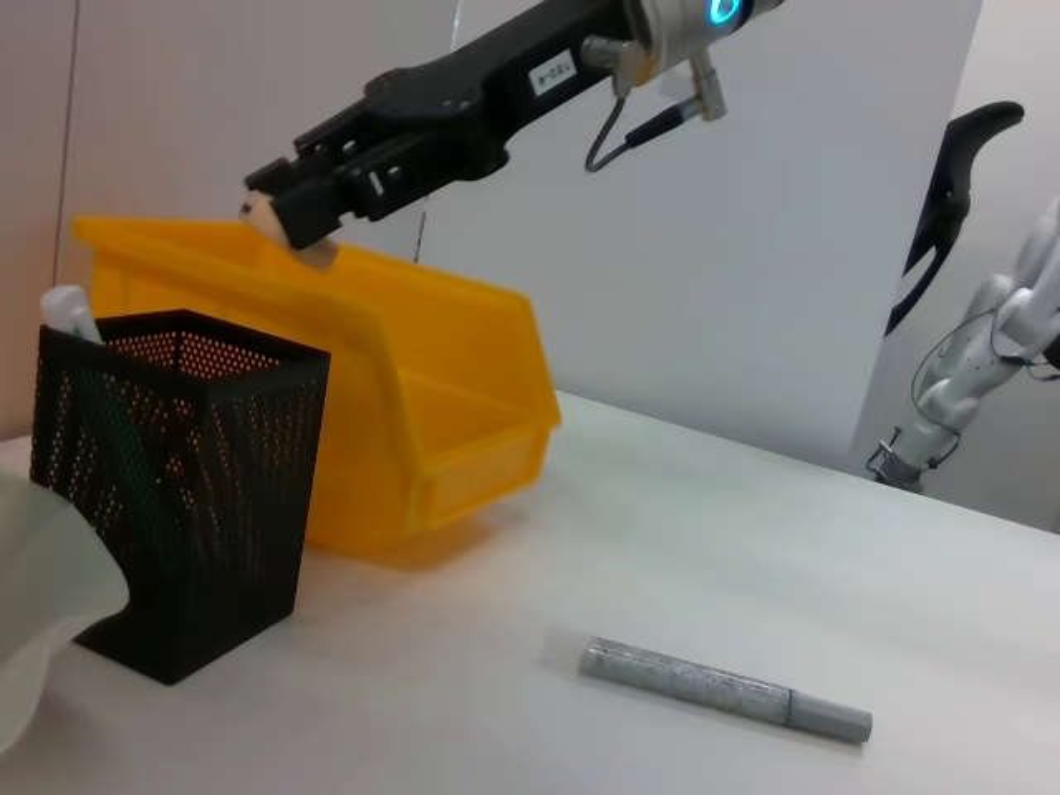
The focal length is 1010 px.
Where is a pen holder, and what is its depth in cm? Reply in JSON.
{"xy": [178, 431], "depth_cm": 32.6}
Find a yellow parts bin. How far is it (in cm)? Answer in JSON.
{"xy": [443, 409], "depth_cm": 55.9}
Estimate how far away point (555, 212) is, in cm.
85.2
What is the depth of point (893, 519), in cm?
69.6
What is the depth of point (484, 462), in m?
0.478
